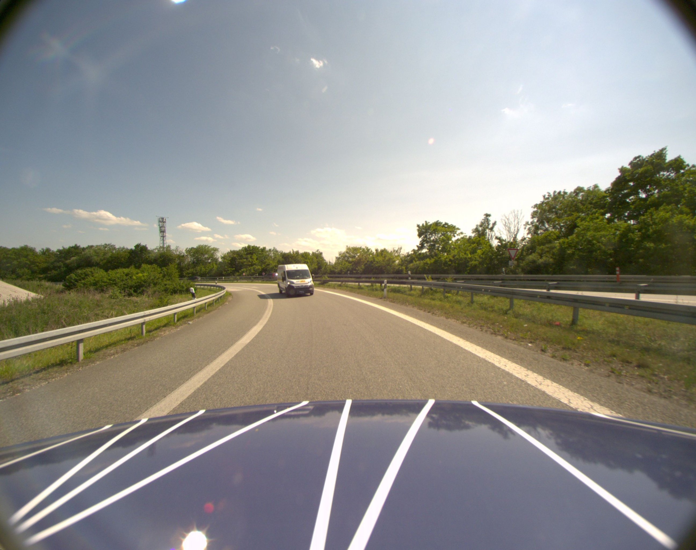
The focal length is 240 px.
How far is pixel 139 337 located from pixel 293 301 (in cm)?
911

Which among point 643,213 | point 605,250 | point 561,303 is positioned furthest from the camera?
point 643,213

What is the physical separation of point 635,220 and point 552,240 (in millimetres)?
4875

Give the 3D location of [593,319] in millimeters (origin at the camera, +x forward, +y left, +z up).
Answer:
(6322, -6300, -1085)

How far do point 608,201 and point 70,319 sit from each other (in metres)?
41.6

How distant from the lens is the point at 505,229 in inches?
1228

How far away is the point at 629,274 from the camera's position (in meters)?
14.7

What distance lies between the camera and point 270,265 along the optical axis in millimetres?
63229

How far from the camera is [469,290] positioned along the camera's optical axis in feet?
32.4

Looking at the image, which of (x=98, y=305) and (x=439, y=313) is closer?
(x=439, y=313)

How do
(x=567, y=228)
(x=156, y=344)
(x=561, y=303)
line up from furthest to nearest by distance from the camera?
1. (x=567, y=228)
2. (x=156, y=344)
3. (x=561, y=303)

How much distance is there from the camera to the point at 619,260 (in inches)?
617

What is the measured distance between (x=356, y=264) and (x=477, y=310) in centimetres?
3829

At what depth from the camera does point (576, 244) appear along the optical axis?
58.3ft

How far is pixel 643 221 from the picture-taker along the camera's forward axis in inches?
584

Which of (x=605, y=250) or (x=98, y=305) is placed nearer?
(x=605, y=250)

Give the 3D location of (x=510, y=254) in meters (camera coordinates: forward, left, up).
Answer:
(19.99, -13.17, 1.85)

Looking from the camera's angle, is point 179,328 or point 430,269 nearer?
point 179,328

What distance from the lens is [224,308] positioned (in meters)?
14.6

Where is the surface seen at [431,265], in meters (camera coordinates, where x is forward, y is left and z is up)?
(30.52, -10.28, 1.53)

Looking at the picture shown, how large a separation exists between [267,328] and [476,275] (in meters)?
19.9

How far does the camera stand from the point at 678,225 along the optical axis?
42.9 feet

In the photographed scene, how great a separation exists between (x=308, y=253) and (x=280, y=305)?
56263 mm
